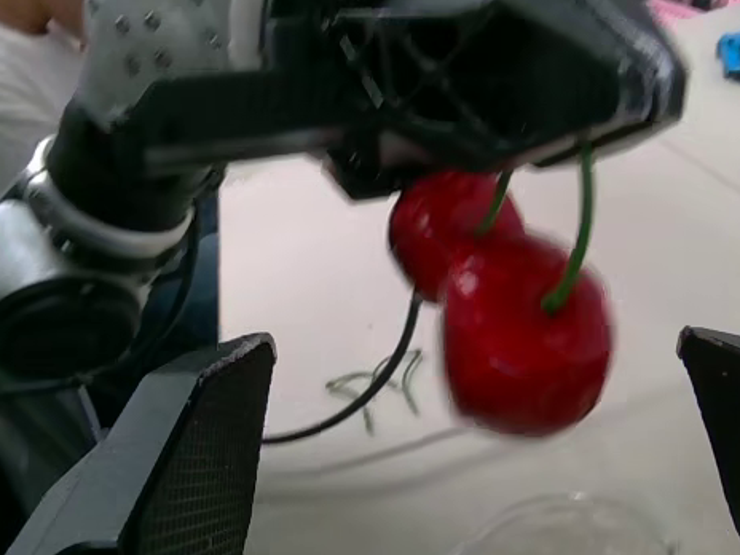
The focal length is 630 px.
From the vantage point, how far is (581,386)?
3.18 inches

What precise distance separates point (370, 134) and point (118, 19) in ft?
0.440

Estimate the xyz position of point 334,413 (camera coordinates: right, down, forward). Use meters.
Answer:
(-0.020, 0.078, 0.359)

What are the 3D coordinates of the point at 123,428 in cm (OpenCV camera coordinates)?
(-2.6, 1.6, 6.8)

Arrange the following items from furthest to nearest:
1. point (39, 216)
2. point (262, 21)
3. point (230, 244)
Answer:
point (230, 244), point (39, 216), point (262, 21)

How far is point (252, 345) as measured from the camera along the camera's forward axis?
0.097 metres

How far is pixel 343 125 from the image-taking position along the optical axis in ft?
0.399

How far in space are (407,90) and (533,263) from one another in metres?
0.032

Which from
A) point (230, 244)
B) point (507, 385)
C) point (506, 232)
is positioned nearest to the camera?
point (507, 385)

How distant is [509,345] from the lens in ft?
0.267

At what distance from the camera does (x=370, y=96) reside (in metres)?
0.117

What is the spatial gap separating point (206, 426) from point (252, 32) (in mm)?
101

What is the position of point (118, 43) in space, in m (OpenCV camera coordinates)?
(-0.083, -0.077, 0.217)

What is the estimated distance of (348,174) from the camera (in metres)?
0.129

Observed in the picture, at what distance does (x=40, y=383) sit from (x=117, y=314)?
48 millimetres

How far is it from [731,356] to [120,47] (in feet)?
0.684

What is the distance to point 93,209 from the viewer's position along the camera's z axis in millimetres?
265

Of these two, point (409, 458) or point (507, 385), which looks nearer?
point (507, 385)

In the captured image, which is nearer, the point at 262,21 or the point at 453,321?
the point at 453,321

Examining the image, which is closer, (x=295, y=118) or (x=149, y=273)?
(x=295, y=118)

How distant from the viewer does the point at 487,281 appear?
3.45 inches

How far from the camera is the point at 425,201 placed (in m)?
0.116

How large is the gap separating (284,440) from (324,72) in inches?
10.60
